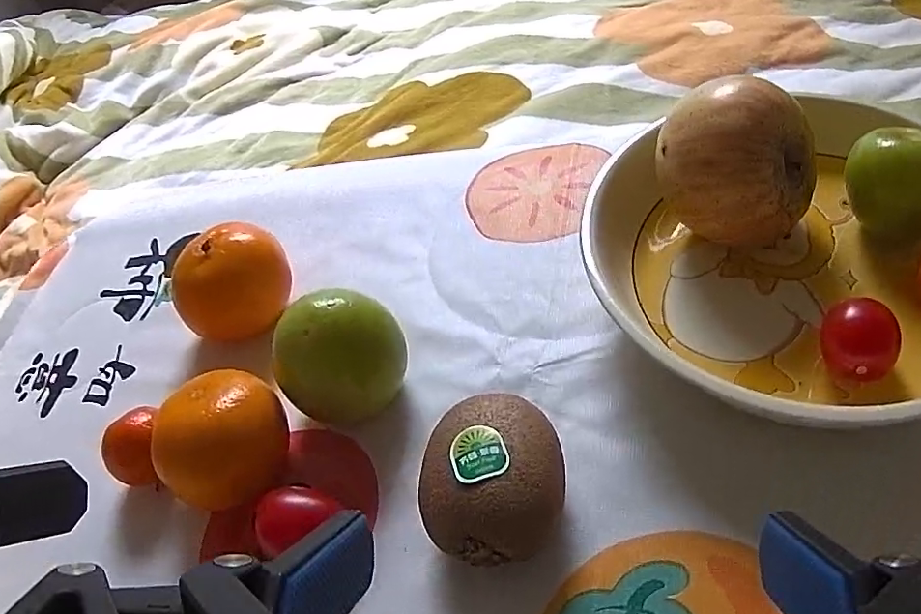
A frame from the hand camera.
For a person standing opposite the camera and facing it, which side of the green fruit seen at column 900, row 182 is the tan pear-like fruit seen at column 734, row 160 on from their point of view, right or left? Right
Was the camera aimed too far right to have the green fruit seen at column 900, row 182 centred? No
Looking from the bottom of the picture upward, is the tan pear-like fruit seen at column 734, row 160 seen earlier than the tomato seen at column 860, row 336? No
